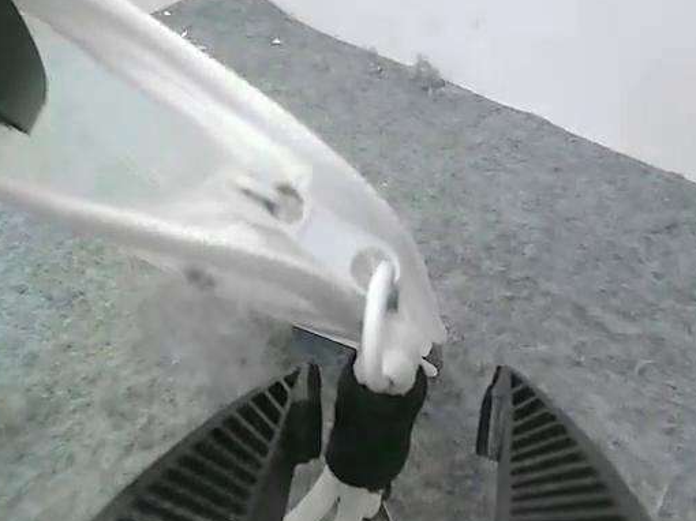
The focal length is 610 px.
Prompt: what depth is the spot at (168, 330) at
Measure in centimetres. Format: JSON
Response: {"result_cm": 28.4}

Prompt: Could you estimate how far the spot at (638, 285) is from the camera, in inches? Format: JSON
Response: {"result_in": 11.7}

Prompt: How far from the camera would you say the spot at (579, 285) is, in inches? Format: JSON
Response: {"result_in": 11.8}

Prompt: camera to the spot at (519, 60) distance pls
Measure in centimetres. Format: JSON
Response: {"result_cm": 43.2}

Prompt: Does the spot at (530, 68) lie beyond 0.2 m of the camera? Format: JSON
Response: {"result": true}

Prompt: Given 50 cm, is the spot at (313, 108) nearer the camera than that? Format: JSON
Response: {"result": true}

